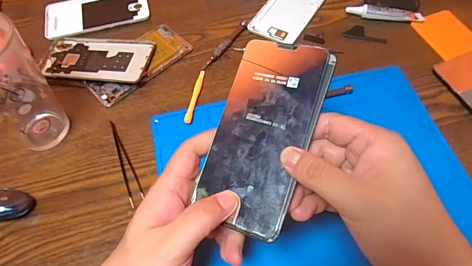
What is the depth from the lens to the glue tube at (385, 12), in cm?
49.8
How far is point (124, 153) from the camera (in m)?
0.40
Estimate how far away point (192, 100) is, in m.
0.44
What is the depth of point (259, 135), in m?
0.27
